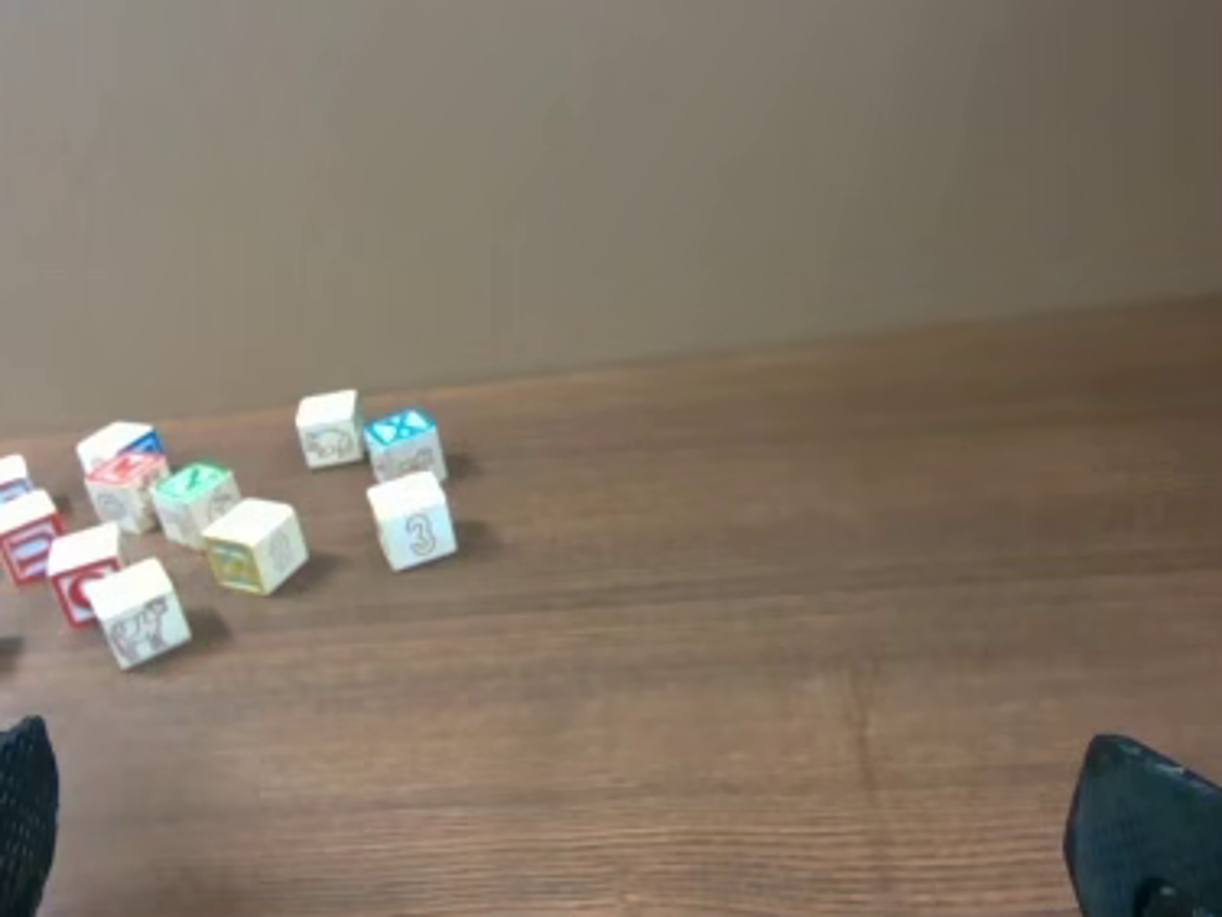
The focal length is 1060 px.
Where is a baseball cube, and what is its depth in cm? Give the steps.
Pixel: (251, 541)
Opposite edges: (216, 578), (293, 518)
Span in the image = sqrt((293 - 216)^2 + (578 - 518)^2) = 98 px
Real span ≈ 4.4 cm
Depth = focal length * real span / span in the image = 1060 * 4.4 / 98 = 47.6 cm
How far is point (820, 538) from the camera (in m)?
0.449
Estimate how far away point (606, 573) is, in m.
0.448
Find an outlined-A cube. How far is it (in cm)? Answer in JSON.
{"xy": [27, 528], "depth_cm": 50.0}
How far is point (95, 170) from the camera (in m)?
0.602
